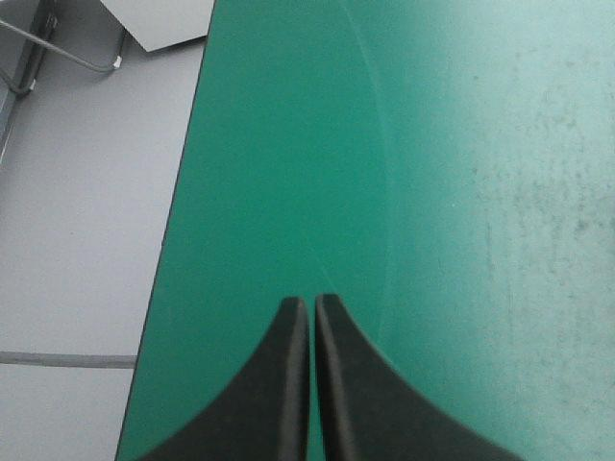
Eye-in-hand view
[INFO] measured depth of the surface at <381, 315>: 0.323 m.
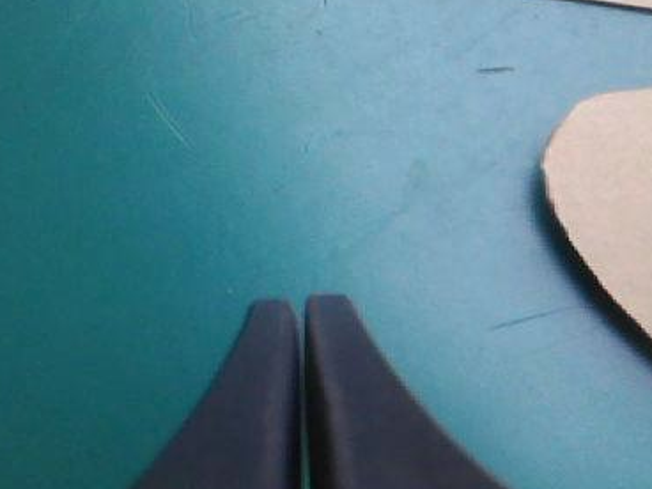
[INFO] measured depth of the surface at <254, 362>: 0.099 m.
